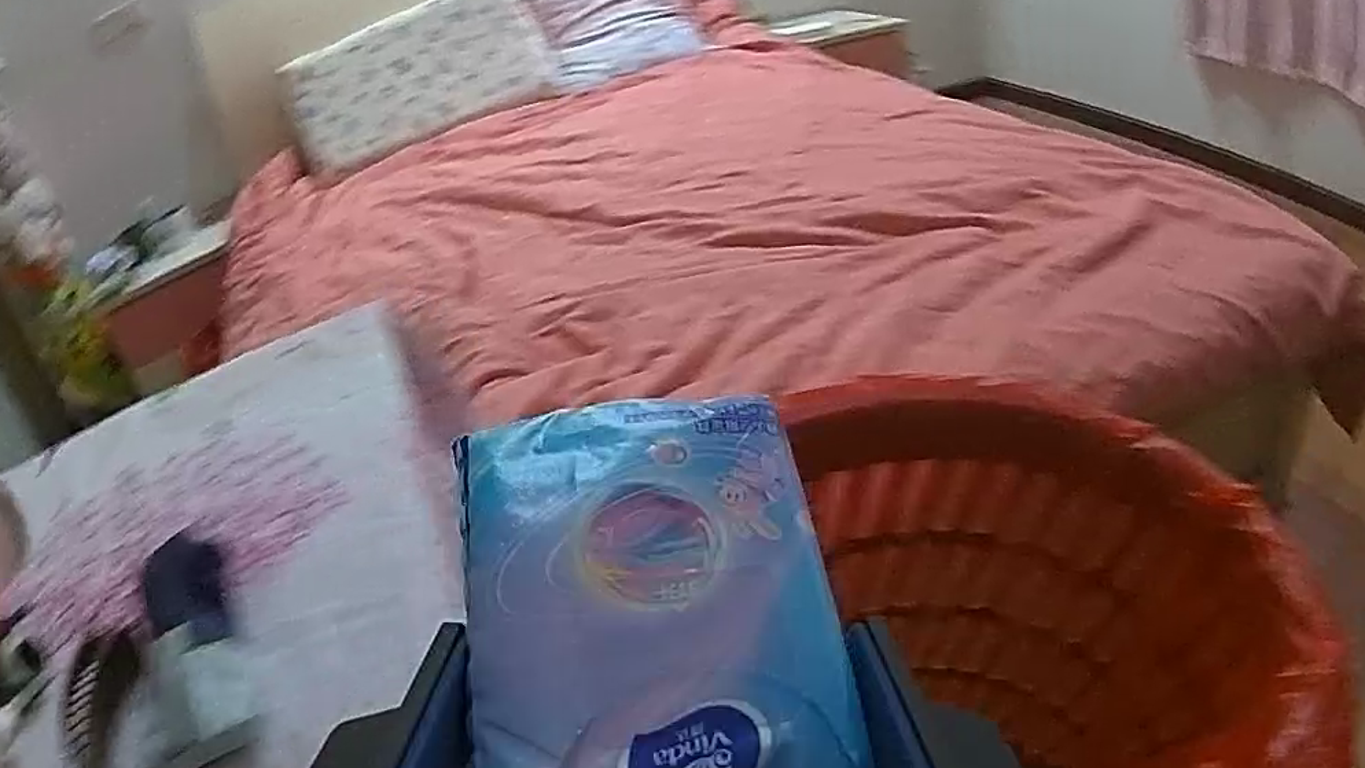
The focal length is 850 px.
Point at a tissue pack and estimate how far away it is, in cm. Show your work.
Position in the image: (658, 607)
Opposite edges: (467, 667), (836, 618)
Apparent span = √((836 - 467)² + (667 - 618)²) = 372 px
Physical span ≈ 4.5 cm
Distance from the camera = focal length · physical span / apparent span = 850 · 4.5 / 372 = 10.3 cm
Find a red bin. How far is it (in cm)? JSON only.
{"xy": [1191, 635], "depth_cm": 28.7}
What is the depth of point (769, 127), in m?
1.531
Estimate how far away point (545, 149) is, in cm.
174.3
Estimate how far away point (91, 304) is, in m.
1.812
